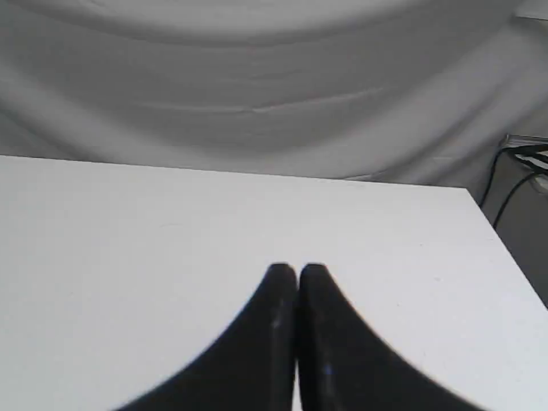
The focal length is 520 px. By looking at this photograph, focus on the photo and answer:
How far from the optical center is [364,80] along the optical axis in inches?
45.86

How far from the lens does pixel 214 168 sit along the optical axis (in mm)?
1267

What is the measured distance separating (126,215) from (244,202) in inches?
5.32

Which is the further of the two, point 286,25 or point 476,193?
point 476,193

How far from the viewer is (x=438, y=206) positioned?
63.9cm

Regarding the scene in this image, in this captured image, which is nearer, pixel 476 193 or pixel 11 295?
pixel 11 295

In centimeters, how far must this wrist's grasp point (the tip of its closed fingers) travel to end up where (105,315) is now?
36.0

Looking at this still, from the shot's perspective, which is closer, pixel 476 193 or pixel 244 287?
pixel 244 287

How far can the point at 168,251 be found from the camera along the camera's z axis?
530 millimetres

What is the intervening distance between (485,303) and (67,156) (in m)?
1.025

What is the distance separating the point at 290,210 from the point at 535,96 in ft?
3.030

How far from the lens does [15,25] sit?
107.5cm

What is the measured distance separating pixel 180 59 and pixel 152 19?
0.319 ft

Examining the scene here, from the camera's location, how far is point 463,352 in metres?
0.423

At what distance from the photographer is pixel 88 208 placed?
23.57 inches

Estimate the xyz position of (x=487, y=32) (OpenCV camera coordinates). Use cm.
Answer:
(48.7, -39.5, 114.9)

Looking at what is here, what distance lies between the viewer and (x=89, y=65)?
1.117 meters

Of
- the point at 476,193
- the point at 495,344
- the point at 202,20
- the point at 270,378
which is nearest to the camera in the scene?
the point at 270,378

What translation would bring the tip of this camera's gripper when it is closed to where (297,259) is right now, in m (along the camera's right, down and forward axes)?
(0.018, 0.032, 0.404)

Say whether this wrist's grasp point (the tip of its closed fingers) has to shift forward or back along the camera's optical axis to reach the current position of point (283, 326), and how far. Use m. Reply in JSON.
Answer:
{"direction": "back", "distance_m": 0.035}

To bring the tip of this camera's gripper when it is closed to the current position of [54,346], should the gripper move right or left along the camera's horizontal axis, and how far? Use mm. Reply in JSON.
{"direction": "left", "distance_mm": 172}

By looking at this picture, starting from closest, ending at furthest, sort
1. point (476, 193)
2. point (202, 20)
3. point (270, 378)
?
1. point (270, 378)
2. point (202, 20)
3. point (476, 193)

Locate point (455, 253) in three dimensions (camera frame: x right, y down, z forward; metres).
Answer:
(0.193, 0.051, 0.548)

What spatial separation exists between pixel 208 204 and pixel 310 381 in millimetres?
547

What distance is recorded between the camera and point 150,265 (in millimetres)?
507

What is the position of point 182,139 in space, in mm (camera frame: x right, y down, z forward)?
(-215, -155, 1221)

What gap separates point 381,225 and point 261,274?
16.7 centimetres
